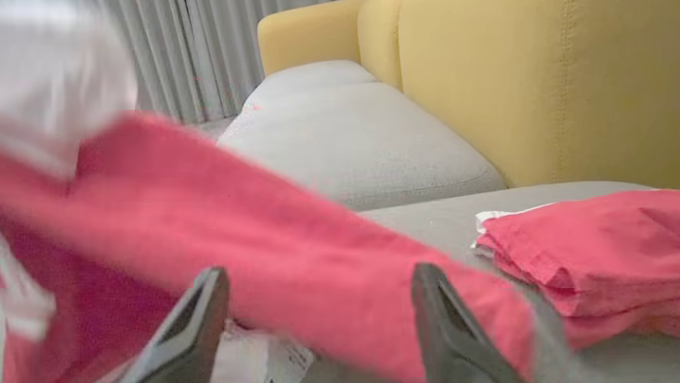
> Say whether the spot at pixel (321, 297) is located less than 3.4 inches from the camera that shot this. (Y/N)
N
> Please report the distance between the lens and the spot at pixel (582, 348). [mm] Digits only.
254
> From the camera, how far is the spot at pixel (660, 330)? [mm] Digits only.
248
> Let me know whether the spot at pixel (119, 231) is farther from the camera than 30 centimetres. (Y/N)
N
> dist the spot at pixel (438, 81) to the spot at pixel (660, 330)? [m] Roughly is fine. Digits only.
0.92
